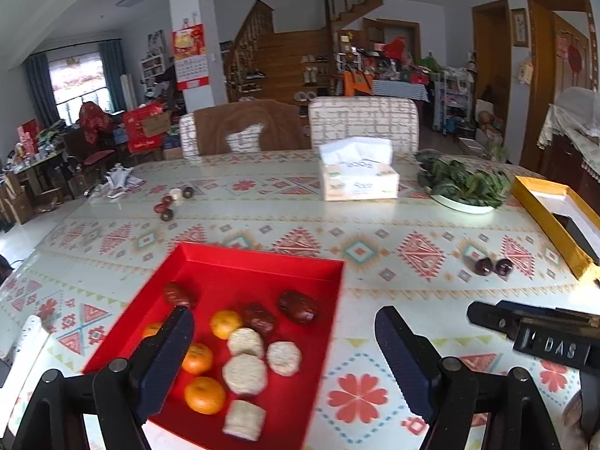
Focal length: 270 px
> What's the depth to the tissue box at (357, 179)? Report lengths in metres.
About 0.449 metres.
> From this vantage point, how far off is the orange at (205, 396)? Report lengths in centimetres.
Roughly 18.9 centimetres.
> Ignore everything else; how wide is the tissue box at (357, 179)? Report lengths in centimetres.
6.9 centimetres or so.
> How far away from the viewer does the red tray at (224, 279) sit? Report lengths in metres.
About 0.345 metres.
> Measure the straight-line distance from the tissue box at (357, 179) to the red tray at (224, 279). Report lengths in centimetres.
Approximately 27.9 centimetres.
